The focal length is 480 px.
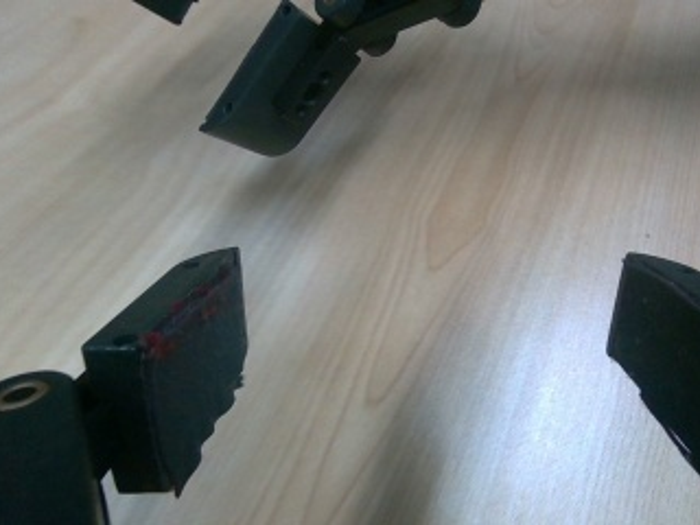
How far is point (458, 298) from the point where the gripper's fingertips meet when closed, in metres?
0.075

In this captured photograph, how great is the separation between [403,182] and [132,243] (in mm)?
115

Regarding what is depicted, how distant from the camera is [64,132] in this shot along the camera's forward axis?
8.78 inches

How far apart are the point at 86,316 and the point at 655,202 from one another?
0.795 ft

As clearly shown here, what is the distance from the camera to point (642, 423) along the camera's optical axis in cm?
16.0

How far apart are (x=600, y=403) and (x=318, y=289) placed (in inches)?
4.39

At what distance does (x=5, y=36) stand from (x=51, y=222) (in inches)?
4.98

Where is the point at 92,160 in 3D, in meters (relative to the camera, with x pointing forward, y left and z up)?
(0.215, 0.112, 0.044)

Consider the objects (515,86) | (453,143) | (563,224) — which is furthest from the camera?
(515,86)

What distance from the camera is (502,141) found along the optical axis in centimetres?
22.5

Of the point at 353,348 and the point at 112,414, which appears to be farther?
the point at 353,348

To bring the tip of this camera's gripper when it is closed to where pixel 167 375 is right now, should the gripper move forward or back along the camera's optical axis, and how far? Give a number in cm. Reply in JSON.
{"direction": "back", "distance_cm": 4.2}

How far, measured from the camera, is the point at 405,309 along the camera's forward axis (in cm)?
18.1

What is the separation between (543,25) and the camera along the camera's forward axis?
27.0 cm

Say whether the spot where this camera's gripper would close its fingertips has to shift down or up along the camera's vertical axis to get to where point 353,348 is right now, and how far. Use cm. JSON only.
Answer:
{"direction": "down", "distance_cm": 2.4}

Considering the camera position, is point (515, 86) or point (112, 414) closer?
point (112, 414)

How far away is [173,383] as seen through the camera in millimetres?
72

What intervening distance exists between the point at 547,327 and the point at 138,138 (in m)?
0.195

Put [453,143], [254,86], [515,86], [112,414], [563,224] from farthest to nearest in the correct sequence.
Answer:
[515,86]
[453,143]
[563,224]
[254,86]
[112,414]

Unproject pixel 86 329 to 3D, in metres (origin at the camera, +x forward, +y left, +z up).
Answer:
(0.177, 0.094, -0.024)

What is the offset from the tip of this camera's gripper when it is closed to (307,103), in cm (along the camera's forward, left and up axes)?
(1.3, 2.9, 4.9)

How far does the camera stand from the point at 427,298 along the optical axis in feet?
0.602

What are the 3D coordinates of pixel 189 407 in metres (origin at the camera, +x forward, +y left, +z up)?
(0.076, 0.025, -0.023)

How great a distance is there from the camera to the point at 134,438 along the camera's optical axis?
69mm

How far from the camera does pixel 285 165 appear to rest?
0.707 ft

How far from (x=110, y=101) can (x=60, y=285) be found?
0.320 feet

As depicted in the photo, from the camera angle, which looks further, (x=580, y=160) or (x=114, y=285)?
(x=580, y=160)
